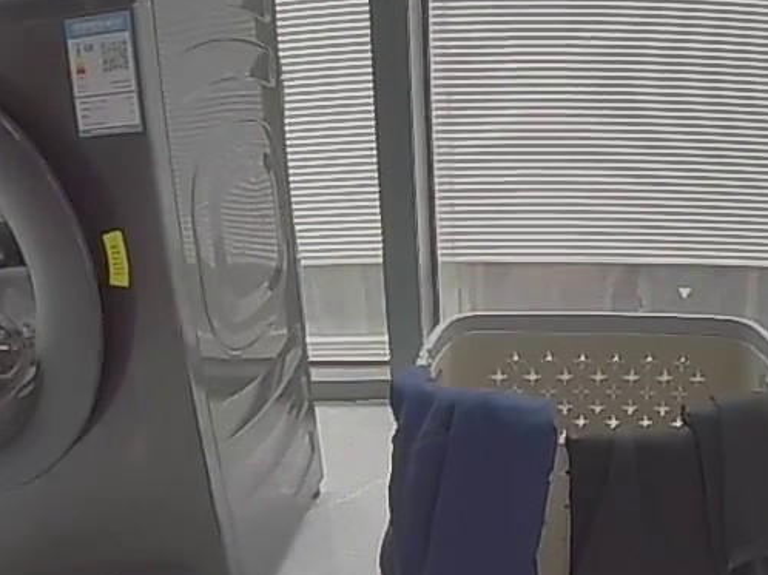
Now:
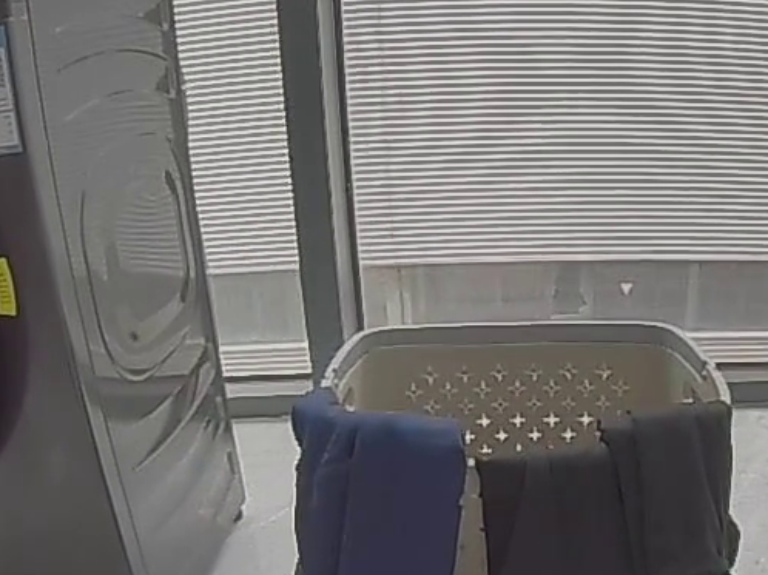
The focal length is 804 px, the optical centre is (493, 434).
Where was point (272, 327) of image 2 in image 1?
[349, 316]
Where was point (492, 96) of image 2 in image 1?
[573, 95]
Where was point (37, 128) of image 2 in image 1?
[157, 109]
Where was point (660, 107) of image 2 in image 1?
[736, 110]
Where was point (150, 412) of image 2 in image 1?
[239, 391]
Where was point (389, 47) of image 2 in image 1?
[462, 42]
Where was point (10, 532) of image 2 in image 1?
[105, 495]
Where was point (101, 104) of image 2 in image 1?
[211, 89]
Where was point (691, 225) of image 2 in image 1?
[763, 227]
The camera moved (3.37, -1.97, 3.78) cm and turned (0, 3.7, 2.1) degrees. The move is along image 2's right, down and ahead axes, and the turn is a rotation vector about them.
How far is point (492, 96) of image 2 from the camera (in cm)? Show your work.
Match in image 1: (573, 95)
Lens distortion: too large to triangulate
Estimated depth ≈ 133.7 cm
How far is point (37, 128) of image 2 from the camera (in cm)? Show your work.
Match in image 1: (157, 109)
Lens distortion: too large to triangulate
Estimated depth ≈ 61.5 cm
